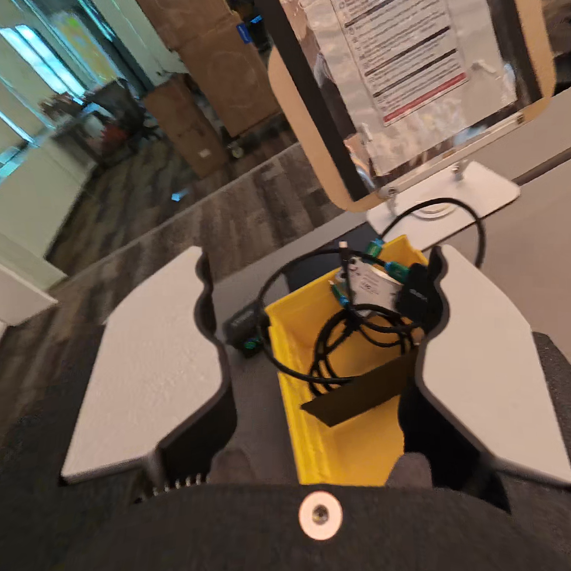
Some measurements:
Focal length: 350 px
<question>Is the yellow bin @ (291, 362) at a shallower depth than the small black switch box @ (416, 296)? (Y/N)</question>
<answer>N.</answer>
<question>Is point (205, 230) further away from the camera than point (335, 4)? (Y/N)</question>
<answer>Y.</answer>
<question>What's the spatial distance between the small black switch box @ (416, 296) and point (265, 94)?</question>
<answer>Approx. 9.7 feet.</answer>
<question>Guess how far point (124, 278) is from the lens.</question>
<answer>Approx. 9.1 feet.</answer>
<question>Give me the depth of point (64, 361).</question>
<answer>Approx. 7.9 feet.</answer>
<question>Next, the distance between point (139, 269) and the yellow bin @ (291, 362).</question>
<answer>Approx. 8.4 feet.</answer>
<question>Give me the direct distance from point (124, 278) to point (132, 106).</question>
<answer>Approx. 11.3 feet.</answer>
